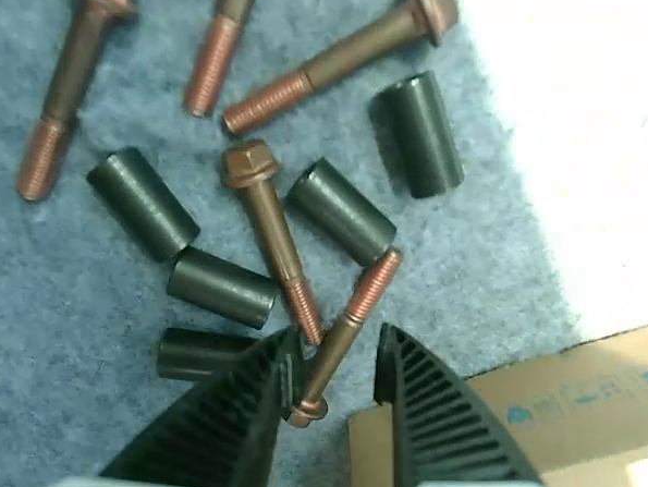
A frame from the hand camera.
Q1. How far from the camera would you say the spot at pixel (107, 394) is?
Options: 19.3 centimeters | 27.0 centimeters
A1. 19.3 centimeters

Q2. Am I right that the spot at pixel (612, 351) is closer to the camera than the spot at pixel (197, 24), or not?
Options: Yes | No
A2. No

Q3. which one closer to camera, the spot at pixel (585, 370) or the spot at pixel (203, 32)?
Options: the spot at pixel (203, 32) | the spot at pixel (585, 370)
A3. the spot at pixel (203, 32)

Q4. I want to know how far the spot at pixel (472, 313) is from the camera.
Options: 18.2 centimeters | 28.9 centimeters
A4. 18.2 centimeters

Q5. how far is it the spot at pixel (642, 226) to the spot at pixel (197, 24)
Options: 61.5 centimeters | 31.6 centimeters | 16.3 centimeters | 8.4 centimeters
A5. 16.3 centimeters

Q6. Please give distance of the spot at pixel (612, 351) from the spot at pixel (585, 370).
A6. 1.4 centimeters

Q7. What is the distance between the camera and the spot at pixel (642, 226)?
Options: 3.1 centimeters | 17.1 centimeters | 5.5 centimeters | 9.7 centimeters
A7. 17.1 centimeters

